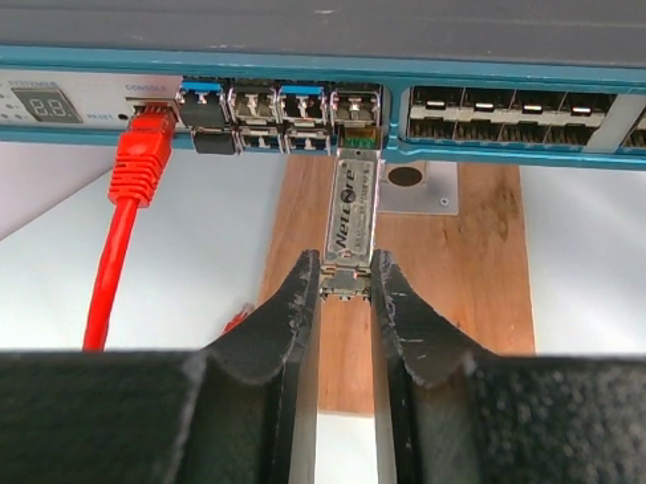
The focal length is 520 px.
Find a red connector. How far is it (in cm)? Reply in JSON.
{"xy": [143, 151], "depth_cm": 15.4}
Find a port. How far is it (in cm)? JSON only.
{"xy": [252, 102], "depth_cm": 14.7}
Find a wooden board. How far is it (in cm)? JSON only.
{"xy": [462, 261], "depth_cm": 42.9}
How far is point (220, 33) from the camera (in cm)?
14.7
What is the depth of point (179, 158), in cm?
51.6
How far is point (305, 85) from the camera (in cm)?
14.6
